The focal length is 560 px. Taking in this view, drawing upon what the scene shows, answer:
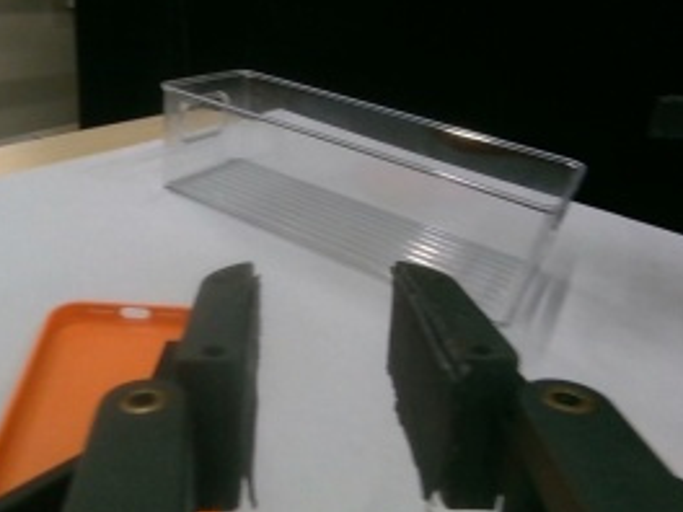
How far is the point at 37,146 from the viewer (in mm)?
464

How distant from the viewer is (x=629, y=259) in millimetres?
432

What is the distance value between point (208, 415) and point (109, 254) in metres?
0.260

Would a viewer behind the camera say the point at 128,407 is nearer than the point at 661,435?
Yes

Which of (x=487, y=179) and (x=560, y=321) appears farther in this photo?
(x=487, y=179)

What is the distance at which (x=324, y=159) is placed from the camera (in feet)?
1.074

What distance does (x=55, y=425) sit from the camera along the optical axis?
0.634 ft

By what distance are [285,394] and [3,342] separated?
12.5cm

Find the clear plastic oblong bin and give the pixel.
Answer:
(366, 182)

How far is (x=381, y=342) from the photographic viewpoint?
28.4 cm

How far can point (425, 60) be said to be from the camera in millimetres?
906

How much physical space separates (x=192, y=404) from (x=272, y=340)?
199 millimetres

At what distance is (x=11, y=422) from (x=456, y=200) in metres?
0.230

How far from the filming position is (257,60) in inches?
46.55

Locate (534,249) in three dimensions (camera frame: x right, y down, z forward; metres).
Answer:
(0.097, -0.003, 0.303)

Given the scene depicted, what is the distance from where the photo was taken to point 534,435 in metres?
0.068

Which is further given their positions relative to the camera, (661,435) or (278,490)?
(661,435)

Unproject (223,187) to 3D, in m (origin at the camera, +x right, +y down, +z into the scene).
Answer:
(-0.079, -0.046, 0.371)
